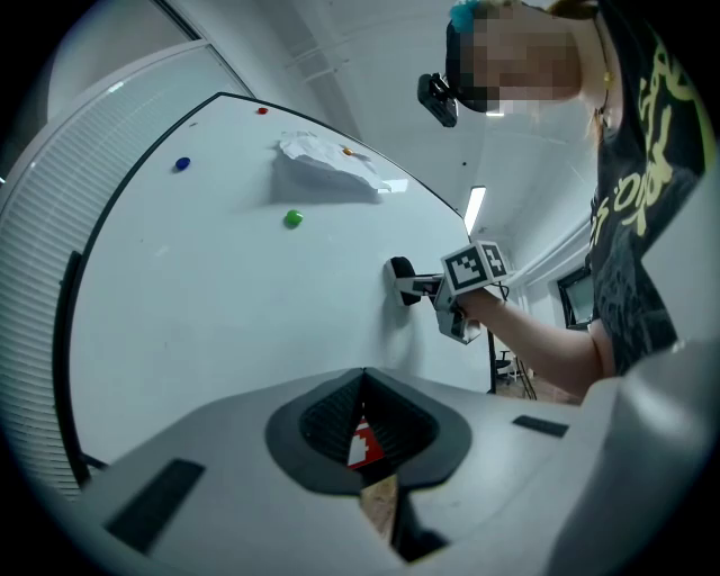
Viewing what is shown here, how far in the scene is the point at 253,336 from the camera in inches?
7.37

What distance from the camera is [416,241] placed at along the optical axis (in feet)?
1.422

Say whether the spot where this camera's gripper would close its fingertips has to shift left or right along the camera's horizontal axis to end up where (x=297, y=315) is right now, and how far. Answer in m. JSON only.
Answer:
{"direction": "left", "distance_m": 0.093}

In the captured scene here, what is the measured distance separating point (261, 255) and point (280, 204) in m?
0.101

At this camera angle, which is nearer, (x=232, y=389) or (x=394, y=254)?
(x=232, y=389)

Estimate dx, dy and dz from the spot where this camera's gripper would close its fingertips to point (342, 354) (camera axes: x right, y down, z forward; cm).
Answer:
(-3.3, 4.9, 13.4)

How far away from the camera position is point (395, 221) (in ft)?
1.334

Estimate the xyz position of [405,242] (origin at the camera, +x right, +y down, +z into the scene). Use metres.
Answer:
(0.114, -0.110, 0.404)

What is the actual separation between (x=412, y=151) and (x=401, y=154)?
0.149 meters

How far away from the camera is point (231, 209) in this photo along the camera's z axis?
0.206 meters

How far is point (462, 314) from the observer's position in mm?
245

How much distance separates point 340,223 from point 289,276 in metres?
0.145

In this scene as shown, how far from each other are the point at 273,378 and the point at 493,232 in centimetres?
402.7

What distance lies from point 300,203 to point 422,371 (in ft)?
1.332

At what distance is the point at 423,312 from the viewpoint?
370 millimetres

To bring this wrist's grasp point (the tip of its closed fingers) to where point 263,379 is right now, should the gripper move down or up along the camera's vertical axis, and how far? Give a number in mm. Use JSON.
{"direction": "down", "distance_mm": 61}

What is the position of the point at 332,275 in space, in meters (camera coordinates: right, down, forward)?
(-0.043, -0.019, 0.271)

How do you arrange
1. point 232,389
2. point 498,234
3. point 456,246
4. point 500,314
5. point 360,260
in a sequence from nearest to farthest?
point 232,389 → point 500,314 → point 360,260 → point 456,246 → point 498,234

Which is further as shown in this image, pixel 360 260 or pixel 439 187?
pixel 439 187

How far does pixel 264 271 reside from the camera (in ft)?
0.707

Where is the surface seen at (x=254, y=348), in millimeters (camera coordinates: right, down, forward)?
(-129, 76, 184)

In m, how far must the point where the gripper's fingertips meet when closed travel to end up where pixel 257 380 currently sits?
0.160

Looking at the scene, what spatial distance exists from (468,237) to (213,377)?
93.6cm

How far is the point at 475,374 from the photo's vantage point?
1.457ft

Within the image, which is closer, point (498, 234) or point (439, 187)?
point (439, 187)

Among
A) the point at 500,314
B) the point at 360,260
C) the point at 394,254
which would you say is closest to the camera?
the point at 500,314

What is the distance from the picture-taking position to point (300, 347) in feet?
0.707
